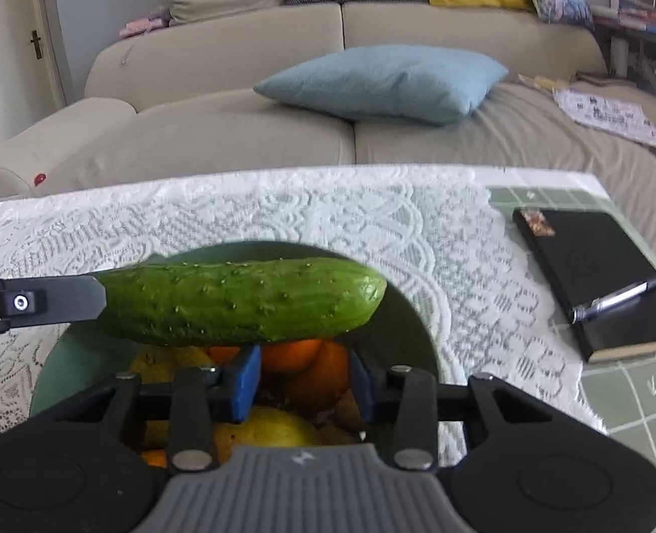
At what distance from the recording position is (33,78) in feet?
6.374

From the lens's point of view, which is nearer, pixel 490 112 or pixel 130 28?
pixel 490 112

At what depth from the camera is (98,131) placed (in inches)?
36.76

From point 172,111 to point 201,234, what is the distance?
0.654m

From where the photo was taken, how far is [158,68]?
3.560ft

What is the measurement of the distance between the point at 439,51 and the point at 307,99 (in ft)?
0.975

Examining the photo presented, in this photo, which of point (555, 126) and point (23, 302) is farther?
point (555, 126)

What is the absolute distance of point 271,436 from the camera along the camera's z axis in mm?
149

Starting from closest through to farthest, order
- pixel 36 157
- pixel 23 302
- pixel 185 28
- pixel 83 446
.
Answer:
pixel 83 446 < pixel 23 302 < pixel 36 157 < pixel 185 28

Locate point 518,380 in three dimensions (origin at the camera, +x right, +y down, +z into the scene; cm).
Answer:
(13.1, 7.8, 22.7)

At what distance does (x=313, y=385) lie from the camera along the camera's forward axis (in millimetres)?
183

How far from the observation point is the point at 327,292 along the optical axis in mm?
141

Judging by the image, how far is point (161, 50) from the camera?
1.067m

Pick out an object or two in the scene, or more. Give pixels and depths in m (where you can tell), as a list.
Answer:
- pen (621, 300): 0.249 m
- white lace cloth (258, 209)
- beige sofa (234, 135): 0.658 m
- green tiled table (636, 400)
- black notebook (600, 280): 0.276 m
- bowl (410, 325): 0.175 m

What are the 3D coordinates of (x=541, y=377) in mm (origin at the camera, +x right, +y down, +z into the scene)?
(150, 77, 226)

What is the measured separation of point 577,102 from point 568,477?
1025 mm

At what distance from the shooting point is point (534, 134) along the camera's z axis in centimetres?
60.1

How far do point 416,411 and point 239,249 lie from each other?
0.175 meters
